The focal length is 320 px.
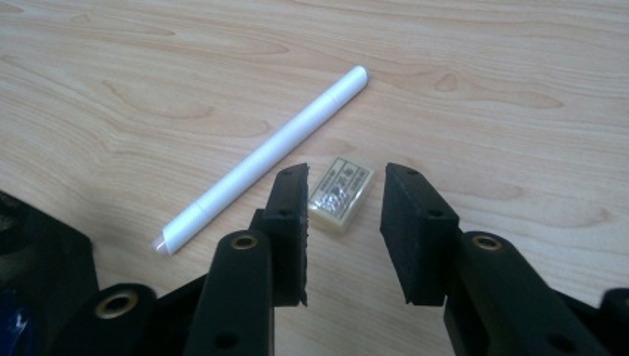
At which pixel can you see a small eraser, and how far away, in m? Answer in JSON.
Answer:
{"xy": [338, 195], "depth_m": 0.148}

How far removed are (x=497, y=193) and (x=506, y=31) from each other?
0.113 meters

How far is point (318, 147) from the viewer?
0.582ft

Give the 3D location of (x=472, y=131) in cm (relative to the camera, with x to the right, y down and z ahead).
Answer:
(8.3, -2.4, 16.8)

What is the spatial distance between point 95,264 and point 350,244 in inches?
5.13

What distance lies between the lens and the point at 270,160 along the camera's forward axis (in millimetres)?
169

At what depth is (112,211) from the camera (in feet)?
0.583

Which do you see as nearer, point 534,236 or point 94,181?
point 534,236

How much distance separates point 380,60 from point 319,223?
113 mm

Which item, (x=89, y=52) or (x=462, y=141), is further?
(x=89, y=52)

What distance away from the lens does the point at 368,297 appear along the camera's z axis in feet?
0.451

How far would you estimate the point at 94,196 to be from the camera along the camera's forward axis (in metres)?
0.185

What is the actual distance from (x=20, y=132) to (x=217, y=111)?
0.470 feet

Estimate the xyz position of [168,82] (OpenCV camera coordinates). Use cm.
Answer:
(-10.0, -6.6, 22.1)

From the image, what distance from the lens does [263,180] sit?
172mm

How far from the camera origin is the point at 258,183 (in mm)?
172

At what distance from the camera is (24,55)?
0.864ft

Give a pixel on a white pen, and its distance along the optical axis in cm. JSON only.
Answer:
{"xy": [263, 157], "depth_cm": 16.8}

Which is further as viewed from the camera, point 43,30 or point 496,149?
point 43,30
